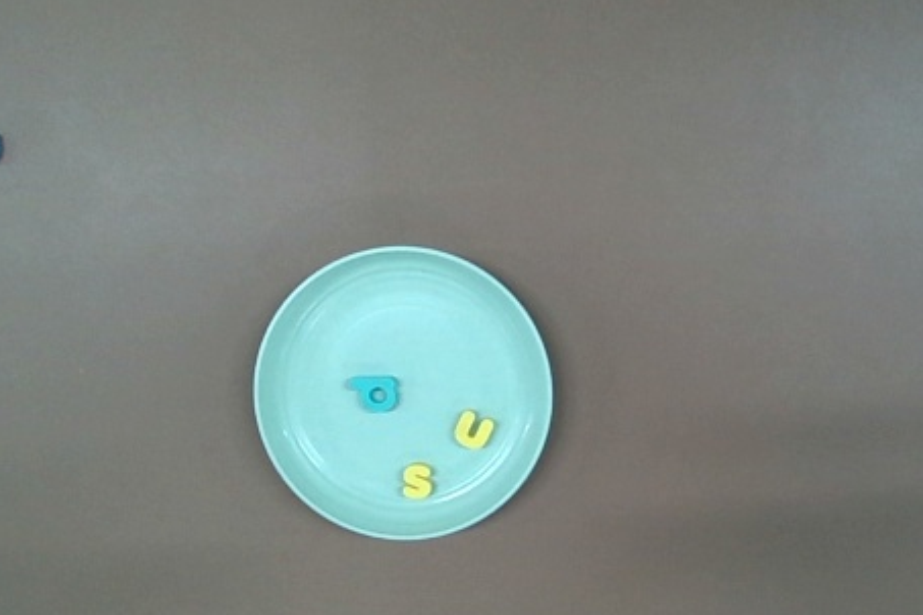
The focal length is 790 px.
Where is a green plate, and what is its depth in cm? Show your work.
Position in the image: (310, 457)
Edges: (253, 394), (553, 394)
Size in the image = 553 − 253 = 300 px
Physical size ≈ 20.0 cm
Distance = focal length × physical size / size in the image = 790 × 20.0 / 300 = 52.7 cm
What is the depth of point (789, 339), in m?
0.550
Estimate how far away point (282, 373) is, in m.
0.535
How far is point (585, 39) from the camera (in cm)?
52.0
